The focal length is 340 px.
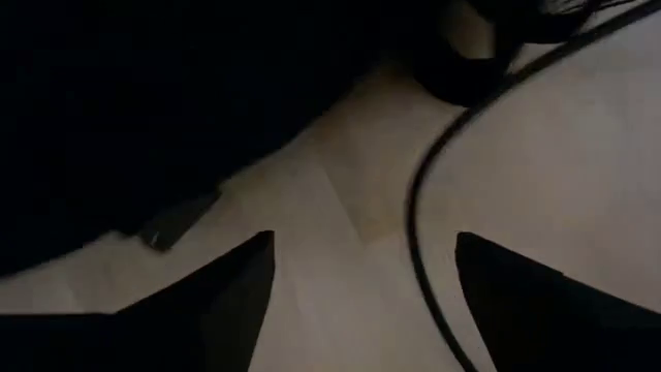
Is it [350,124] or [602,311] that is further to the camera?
[350,124]

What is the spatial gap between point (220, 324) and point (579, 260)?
6.80 inches

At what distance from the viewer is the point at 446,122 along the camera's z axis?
156 millimetres

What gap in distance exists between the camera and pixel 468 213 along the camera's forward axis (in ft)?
0.524

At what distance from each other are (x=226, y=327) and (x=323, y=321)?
10.1 centimetres

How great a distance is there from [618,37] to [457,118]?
83 millimetres

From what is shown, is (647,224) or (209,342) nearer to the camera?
(209,342)

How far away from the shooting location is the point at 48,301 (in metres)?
0.156

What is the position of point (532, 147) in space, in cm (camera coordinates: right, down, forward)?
(9.4, -1.9, 15.7)

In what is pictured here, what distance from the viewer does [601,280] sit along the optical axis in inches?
6.40

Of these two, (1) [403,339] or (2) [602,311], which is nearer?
(2) [602,311]

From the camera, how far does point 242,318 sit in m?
0.076

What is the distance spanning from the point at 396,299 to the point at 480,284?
0.079 m

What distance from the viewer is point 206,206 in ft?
0.511

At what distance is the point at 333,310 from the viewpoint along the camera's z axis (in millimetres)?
161

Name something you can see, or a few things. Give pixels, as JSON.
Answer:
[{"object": "thin black cord", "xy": [412, 208]}]

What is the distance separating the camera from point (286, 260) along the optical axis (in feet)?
0.519

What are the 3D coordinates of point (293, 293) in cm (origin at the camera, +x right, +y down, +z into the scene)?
(-1.8, 5.1, 15.9)
